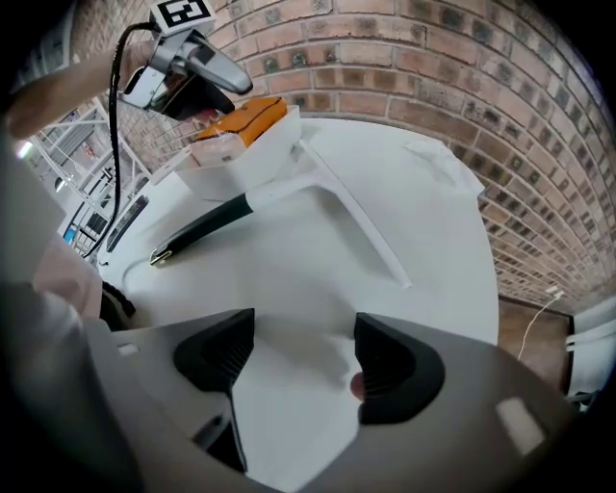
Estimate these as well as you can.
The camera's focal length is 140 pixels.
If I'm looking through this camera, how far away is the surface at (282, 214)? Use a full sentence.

The range from the camera to the surface at (282, 214) is 17 cm.

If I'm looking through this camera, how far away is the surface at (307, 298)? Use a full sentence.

The range from the camera to the surface at (307, 298) is 12 cm.

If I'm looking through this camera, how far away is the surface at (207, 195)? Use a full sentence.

The range from the camera to the surface at (207, 195) is 20 cm.

